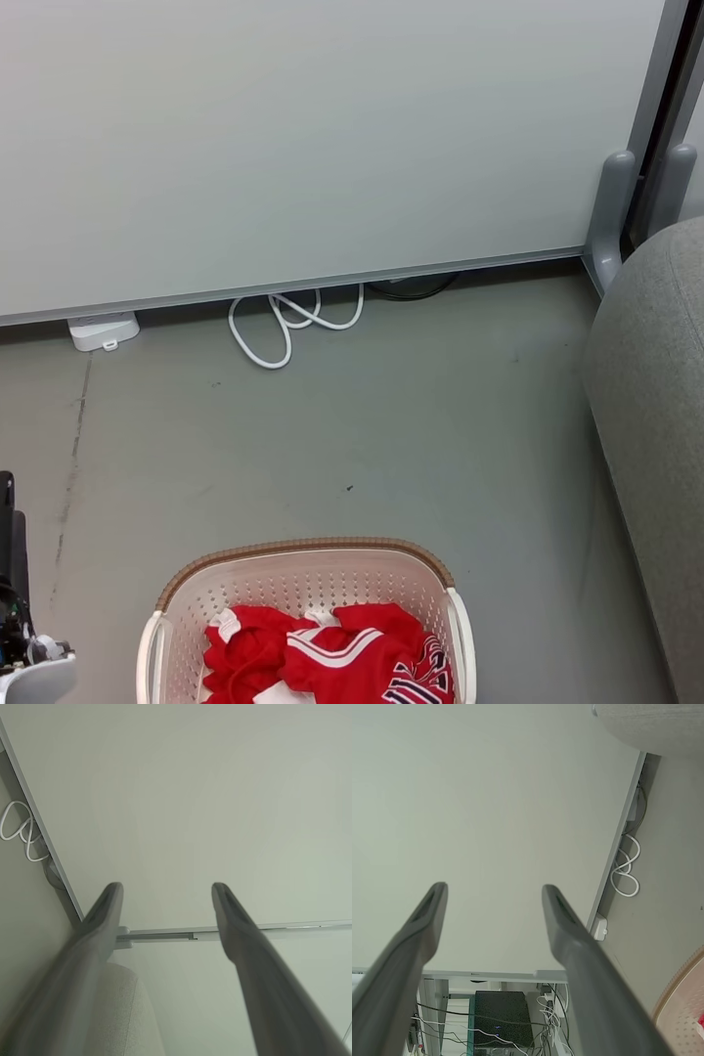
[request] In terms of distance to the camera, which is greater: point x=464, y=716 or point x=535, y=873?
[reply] Point x=535, y=873 is further away.
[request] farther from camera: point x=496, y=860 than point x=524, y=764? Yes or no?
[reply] yes
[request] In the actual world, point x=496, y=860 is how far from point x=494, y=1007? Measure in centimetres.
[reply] About 186.2 cm apart.
